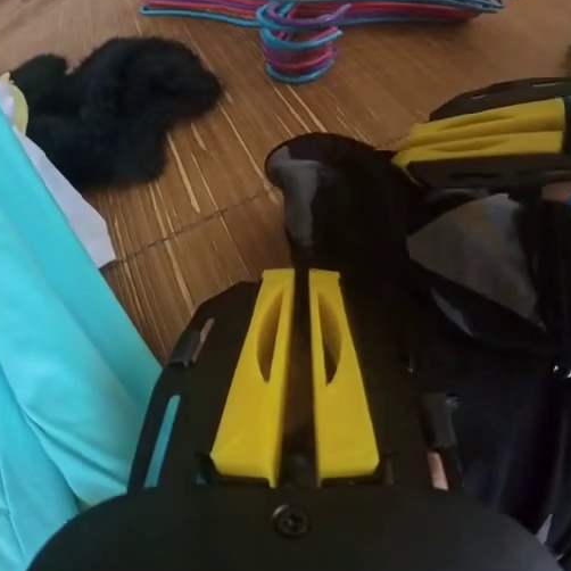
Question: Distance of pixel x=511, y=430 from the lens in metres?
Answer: 0.159 meters

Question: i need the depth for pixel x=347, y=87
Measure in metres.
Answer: 0.280 meters

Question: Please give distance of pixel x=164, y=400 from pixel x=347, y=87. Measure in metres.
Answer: 0.319 meters

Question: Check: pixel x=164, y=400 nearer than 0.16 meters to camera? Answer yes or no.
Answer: Yes

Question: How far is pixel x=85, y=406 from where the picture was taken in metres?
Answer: 0.147 meters

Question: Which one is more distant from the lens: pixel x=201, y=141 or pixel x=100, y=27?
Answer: Pixel x=100, y=27

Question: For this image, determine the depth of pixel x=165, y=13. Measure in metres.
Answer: 0.351 meters

